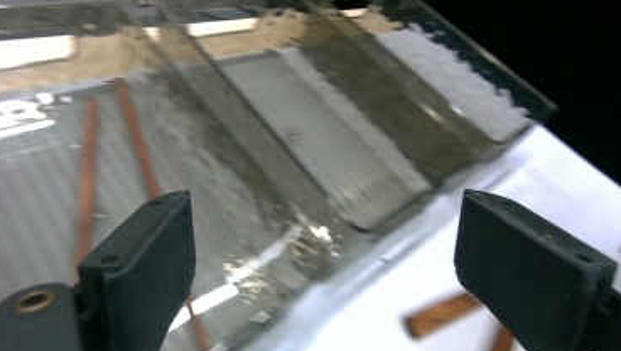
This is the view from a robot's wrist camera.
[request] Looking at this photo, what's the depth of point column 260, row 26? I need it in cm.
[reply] 40.6cm
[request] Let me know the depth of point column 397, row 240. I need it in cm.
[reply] 31.8cm
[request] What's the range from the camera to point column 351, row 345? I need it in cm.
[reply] 24.5cm
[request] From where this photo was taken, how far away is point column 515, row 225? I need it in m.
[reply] 0.080m
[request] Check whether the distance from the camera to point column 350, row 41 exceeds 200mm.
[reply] yes
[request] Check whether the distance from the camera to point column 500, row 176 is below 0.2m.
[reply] no
